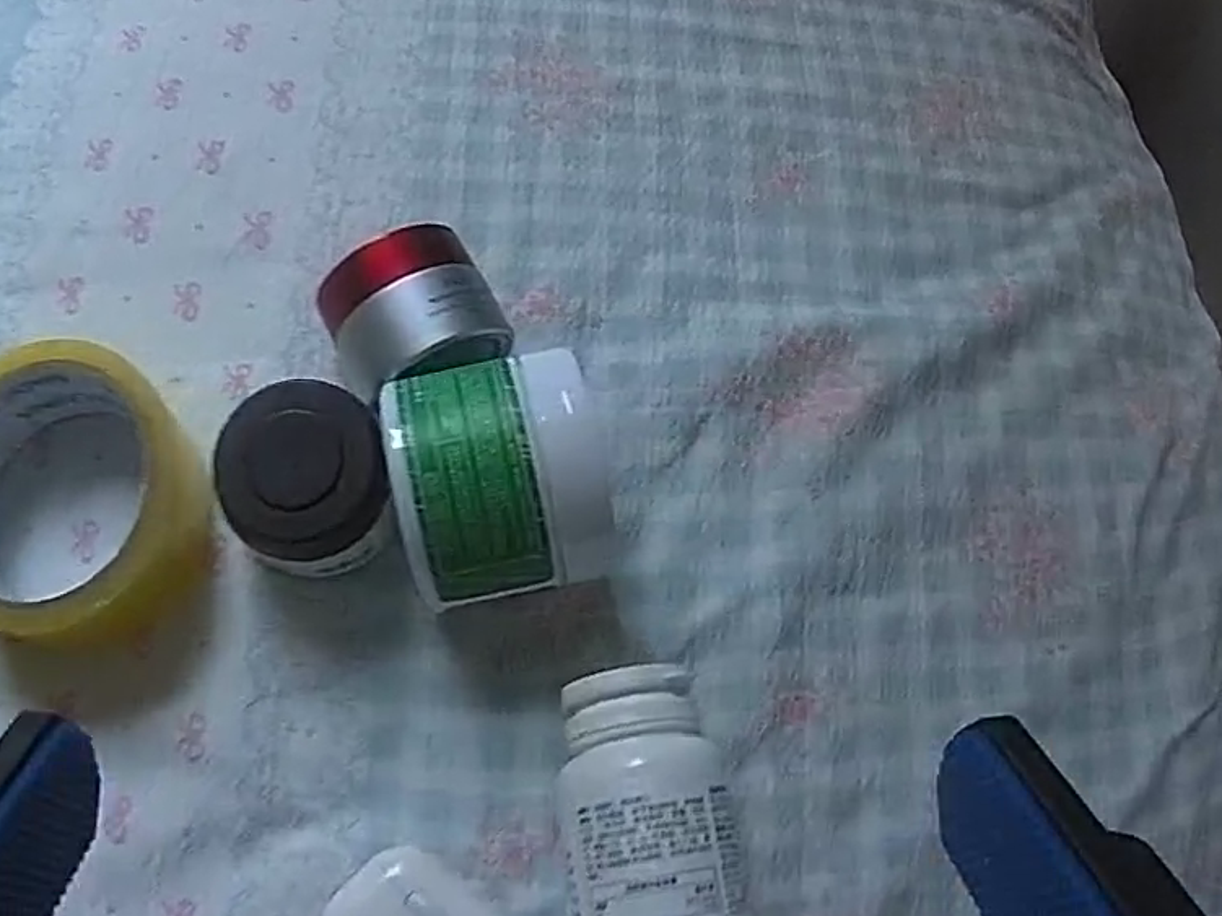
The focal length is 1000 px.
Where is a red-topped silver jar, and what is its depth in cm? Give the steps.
Pixel: (414, 300)
Edges: (331, 337), (486, 279)
Size in the image = √((486 − 331)² + (337 − 279)²) = 165 px
Actual size ≈ 5.1 cm
Depth = focal length × actual size / size in the image = 1000 × 5.1 / 165 = 30.9 cm
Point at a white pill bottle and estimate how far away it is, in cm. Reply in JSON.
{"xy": [658, 861], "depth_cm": 24.1}
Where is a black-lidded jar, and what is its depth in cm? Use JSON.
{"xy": [303, 479], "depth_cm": 27.9}
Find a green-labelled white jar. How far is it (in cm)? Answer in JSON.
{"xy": [495, 479], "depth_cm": 25.9}
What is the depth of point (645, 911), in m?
0.236
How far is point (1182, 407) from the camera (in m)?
0.334
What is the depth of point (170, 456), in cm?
28.9
